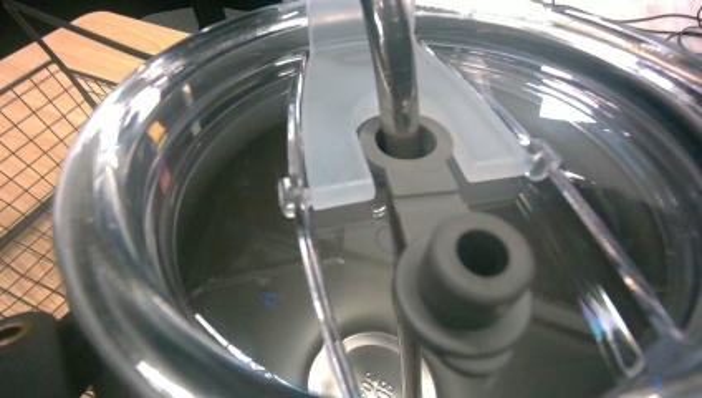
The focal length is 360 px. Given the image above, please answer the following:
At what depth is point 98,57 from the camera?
388 mm

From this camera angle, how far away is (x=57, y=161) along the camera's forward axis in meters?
0.29

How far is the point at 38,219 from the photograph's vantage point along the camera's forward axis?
262 millimetres

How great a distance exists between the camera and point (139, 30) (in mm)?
423

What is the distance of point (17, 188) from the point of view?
0.924 ft

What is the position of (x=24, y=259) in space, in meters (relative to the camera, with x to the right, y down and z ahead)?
(-0.222, 0.041, 0.243)

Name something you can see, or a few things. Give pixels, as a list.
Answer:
- metal straw (389, 57)

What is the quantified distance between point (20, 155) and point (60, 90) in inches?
3.50

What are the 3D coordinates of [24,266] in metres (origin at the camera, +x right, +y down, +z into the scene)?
(-0.219, 0.045, 0.240)

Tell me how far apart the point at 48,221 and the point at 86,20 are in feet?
1.03

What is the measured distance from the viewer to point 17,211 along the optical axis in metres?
0.27

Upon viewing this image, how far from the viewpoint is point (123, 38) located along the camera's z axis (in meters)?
0.41

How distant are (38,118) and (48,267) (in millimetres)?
170

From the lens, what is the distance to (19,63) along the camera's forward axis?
1.276 ft
